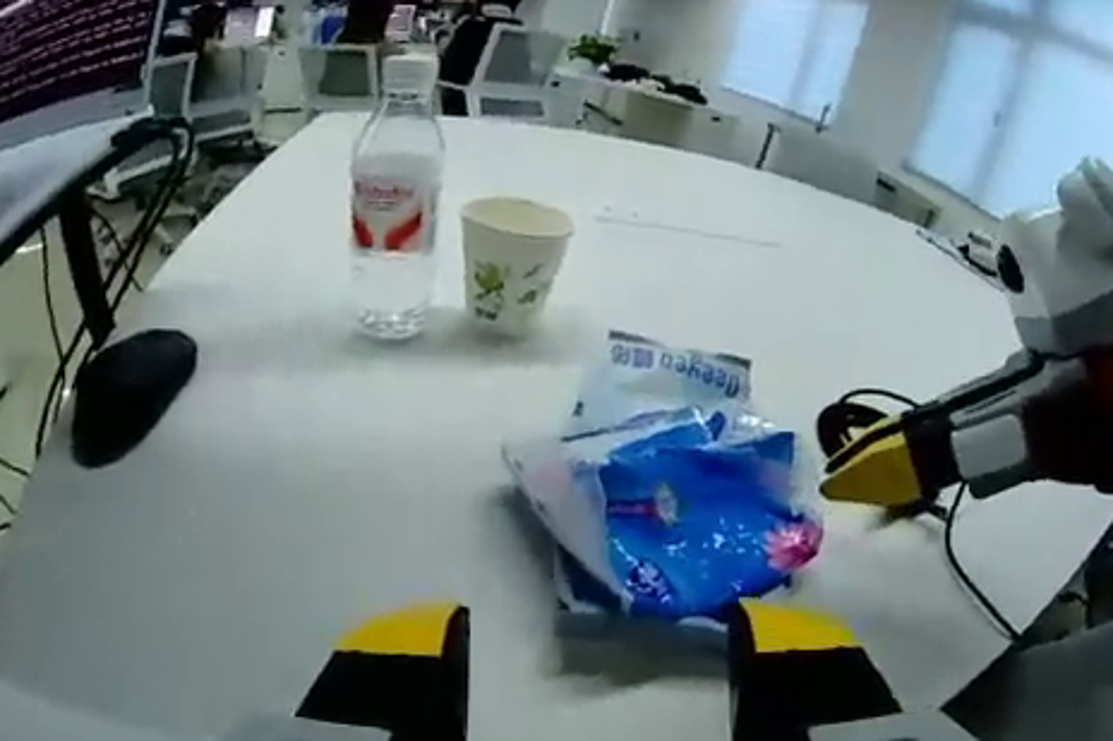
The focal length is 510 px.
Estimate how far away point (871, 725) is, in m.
0.060
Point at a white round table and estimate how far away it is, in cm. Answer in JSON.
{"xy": [250, 511], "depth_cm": 18.6}
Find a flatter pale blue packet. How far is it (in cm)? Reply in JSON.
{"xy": [658, 380], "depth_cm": 31.7}
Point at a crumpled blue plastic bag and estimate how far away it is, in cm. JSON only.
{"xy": [670, 511], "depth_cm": 20.9}
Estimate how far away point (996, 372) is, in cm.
19.4
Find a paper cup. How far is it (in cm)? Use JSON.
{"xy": [514, 264], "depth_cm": 29.9}
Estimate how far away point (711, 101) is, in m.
3.883
